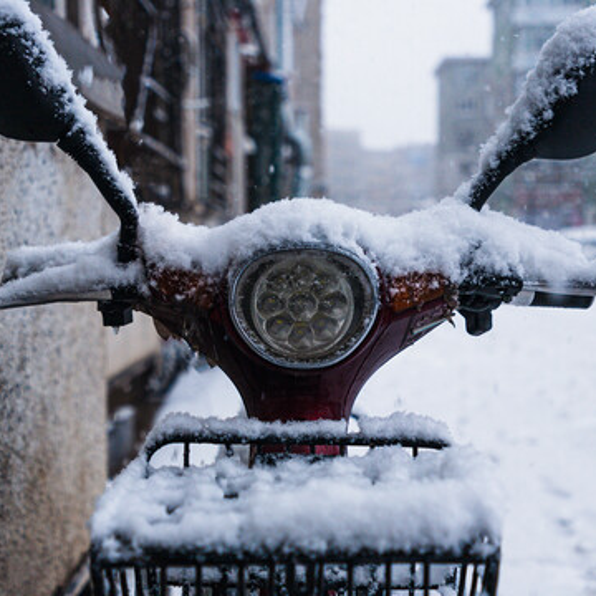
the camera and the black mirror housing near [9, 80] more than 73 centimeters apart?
Yes
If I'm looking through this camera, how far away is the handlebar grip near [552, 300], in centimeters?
121.2 centimeters
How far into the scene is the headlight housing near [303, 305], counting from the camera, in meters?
1.062 meters
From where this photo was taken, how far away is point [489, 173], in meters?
1.105 meters
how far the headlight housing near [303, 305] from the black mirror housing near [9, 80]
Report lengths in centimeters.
36.2 centimeters
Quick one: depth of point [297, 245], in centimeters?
100.9 centimeters
